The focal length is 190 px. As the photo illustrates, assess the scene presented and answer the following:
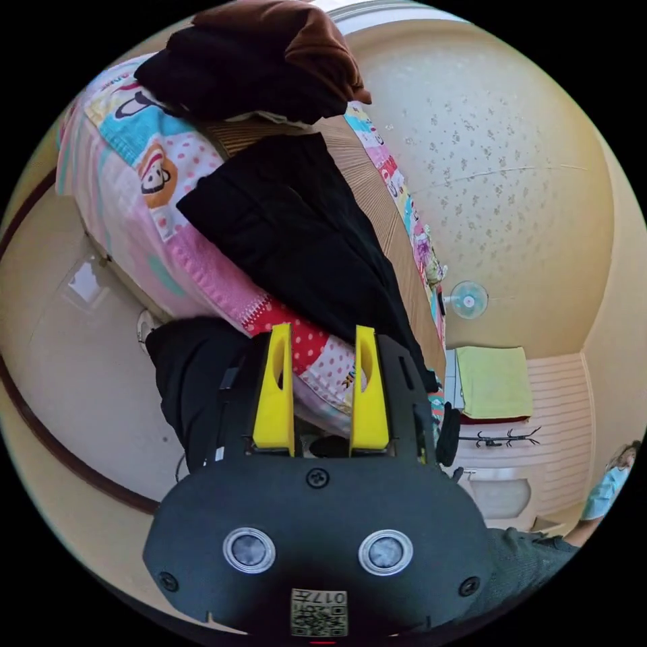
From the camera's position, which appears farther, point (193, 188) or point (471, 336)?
point (471, 336)

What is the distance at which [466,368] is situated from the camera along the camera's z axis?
210.8 centimetres

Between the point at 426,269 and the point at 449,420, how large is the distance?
1.083 metres

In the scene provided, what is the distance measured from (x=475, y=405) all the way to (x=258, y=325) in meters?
2.692

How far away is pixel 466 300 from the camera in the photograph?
1562mm

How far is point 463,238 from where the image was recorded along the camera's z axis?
139.0cm

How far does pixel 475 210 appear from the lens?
114.2 cm

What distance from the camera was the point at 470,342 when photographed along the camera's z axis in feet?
7.362

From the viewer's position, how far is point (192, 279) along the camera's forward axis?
16.7 centimetres

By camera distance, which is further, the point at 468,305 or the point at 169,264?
the point at 468,305

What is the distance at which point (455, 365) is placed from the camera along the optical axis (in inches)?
86.93

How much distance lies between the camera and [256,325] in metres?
0.210

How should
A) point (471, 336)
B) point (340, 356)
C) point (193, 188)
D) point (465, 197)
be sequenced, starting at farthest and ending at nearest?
point (471, 336)
point (465, 197)
point (340, 356)
point (193, 188)

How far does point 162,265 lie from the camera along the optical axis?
6.28 inches

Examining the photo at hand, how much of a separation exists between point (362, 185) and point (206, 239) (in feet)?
1.920

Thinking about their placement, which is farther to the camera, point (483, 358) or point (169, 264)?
point (483, 358)

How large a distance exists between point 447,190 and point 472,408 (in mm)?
2392

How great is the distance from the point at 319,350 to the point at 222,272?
172 millimetres

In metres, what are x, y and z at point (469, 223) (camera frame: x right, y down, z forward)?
(1.310, -0.968, 1.254)

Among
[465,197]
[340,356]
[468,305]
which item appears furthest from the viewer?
[468,305]

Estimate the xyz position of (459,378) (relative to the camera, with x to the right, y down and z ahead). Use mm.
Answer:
(1764, 631, 2080)

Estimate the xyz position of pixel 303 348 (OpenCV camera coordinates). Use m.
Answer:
(-0.030, 0.025, 0.267)

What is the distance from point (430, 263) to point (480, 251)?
30.71 inches
